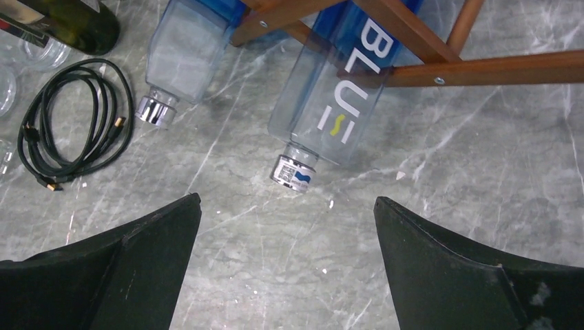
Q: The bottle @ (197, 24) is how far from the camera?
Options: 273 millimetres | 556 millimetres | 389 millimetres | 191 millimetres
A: 273 millimetres
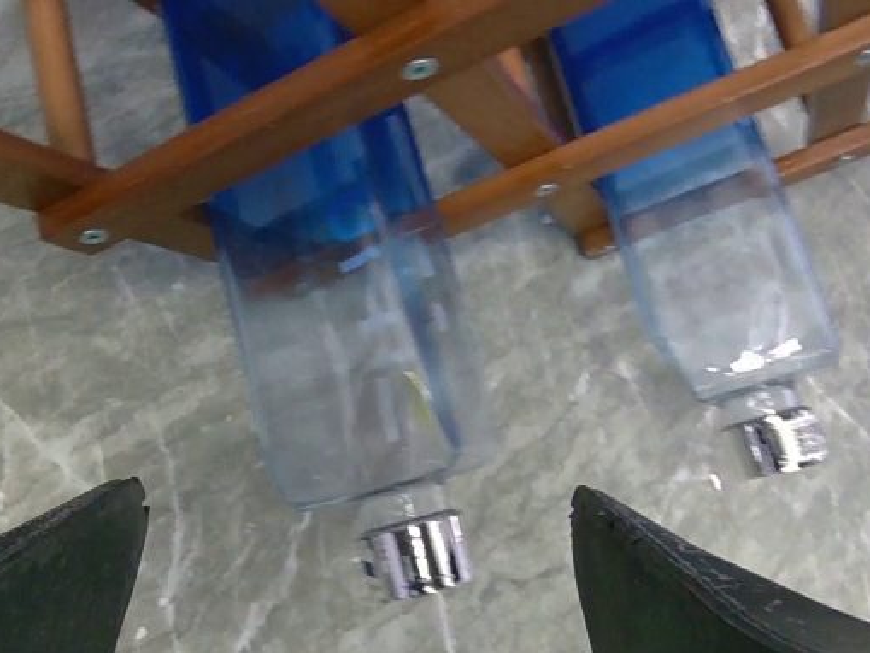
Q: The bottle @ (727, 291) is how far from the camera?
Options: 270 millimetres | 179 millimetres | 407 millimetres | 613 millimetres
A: 270 millimetres
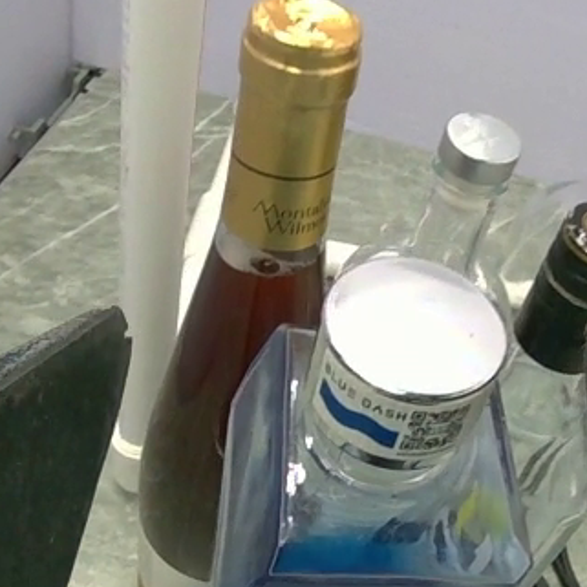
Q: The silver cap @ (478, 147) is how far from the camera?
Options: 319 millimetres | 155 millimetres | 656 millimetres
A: 319 millimetres
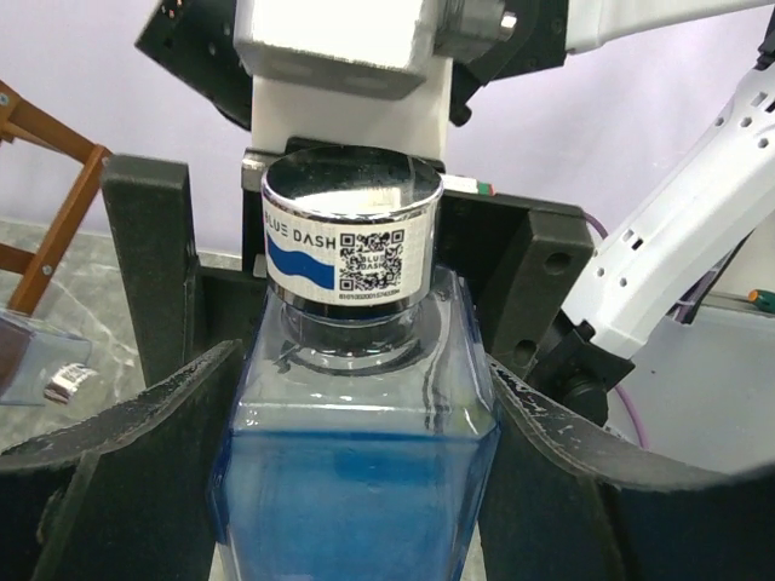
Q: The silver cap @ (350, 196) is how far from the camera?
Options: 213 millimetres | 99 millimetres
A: 99 millimetres
